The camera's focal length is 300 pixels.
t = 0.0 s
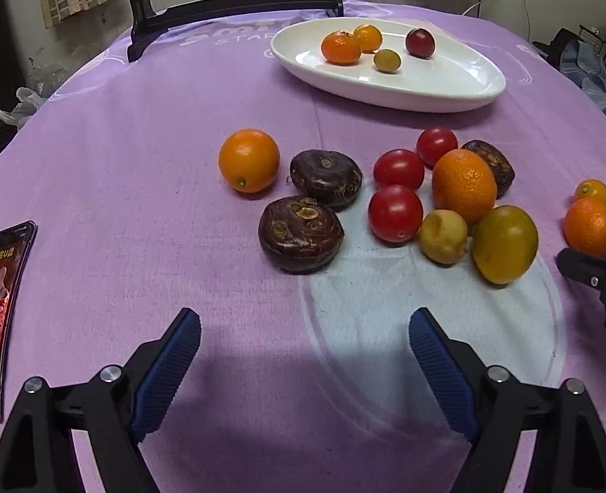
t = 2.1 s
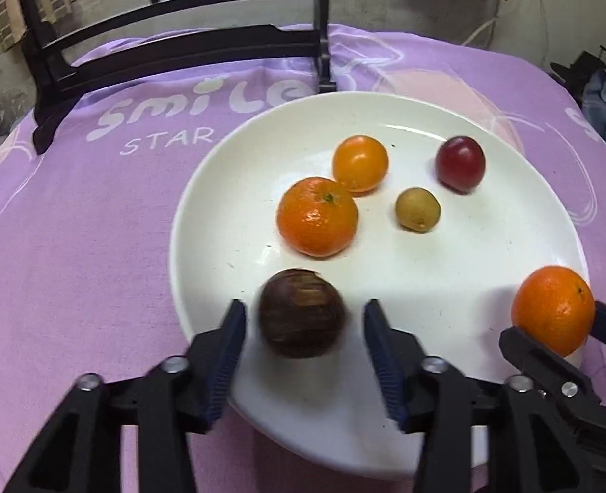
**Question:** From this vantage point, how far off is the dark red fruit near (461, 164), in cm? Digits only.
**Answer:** 17.7

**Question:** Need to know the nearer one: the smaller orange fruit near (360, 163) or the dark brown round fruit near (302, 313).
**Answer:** dark brown round fruit

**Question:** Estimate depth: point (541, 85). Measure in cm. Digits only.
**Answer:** 30.7

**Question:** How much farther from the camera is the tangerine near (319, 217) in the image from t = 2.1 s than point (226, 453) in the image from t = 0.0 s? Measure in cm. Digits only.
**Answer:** 4.5

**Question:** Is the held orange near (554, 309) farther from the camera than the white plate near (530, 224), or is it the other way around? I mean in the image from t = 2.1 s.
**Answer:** white plate

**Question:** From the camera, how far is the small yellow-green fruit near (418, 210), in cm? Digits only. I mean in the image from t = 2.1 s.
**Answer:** 16.3

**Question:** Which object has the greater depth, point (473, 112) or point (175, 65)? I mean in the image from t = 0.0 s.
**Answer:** point (175, 65)

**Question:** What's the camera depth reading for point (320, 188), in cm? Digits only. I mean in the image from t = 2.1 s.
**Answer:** 15.2

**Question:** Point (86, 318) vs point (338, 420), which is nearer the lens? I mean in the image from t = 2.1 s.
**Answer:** point (338, 420)

